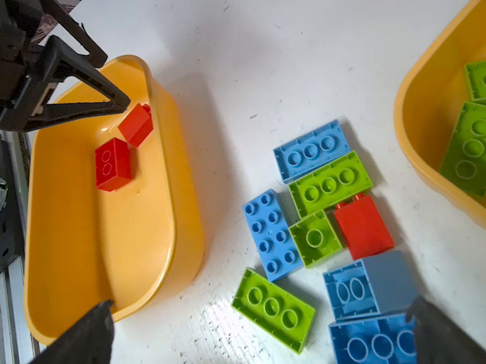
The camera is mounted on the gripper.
Input: If you pull the green lego at (481, 128) toward the centre of the photo, on which side of it are you, left or right?
A: left
B: right
Output: A: left
Input: Rejecting the object shown higher in the frame, which of the green brick at (281, 314) or the green lego at (481, 128) would be chosen?
A: the green lego
B: the green brick
Output: B: the green brick
Input: To line the green brick at (281, 314) up horizontally with the green lego at (481, 128) in the image, which way should it slide, left or right?
A: left
B: right
Output: B: right
Input: Going from the top of the image toward the bottom, which do you get to later: the green brick at (281, 314) or the green lego at (481, 128)?
A: the green lego
B: the green brick
Output: B: the green brick
